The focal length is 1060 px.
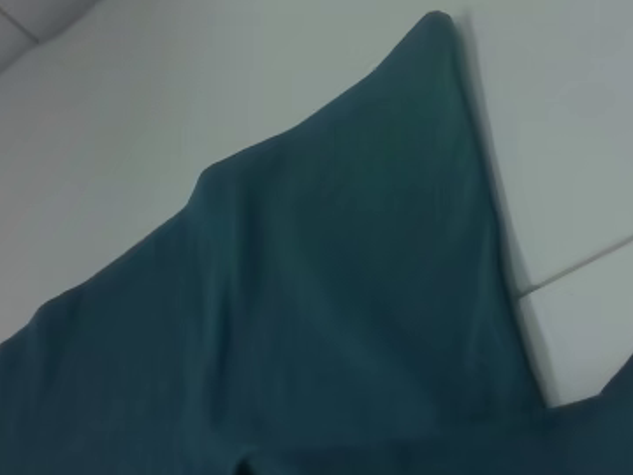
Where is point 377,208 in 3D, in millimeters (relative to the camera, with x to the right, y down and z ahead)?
(27, -13, 479)

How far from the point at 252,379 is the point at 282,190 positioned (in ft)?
0.37

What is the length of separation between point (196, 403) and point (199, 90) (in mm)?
276

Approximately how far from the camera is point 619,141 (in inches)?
15.75

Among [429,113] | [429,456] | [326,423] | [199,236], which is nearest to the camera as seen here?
[429,456]

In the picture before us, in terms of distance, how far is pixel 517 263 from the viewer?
400mm

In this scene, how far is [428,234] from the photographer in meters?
0.44

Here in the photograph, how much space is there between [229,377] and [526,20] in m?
0.21

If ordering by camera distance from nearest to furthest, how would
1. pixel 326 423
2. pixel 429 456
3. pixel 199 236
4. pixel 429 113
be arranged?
1. pixel 429 456
2. pixel 326 423
3. pixel 429 113
4. pixel 199 236

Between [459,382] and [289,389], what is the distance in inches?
3.73

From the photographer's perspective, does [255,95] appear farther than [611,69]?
Yes

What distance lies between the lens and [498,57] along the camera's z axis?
19.17 inches

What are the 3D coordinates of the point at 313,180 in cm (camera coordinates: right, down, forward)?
(-0.1, -2.8, 52.9)

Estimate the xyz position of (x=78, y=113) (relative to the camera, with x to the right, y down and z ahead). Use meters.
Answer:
(-0.188, -0.098, 0.843)

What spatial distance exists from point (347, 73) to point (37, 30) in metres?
0.53

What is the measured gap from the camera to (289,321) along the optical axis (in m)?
0.48

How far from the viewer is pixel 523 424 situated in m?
0.34

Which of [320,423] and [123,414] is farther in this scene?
[123,414]

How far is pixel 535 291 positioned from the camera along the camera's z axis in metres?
0.39

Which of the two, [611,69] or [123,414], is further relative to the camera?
[123,414]

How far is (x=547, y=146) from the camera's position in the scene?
1.401ft

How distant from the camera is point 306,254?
1.634 ft

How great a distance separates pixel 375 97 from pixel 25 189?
388 millimetres
